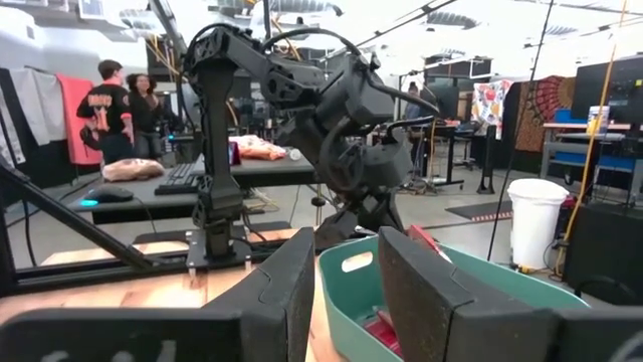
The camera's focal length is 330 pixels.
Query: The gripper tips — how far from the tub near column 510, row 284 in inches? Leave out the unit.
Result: 14.2
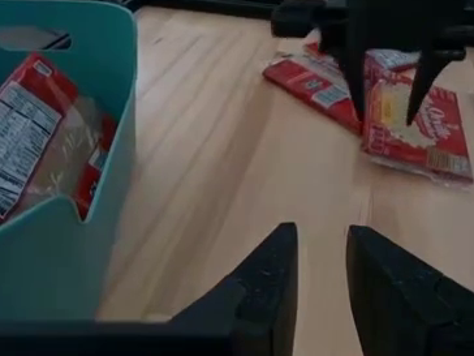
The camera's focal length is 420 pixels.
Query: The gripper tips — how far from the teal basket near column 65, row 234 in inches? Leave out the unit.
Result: 5.4
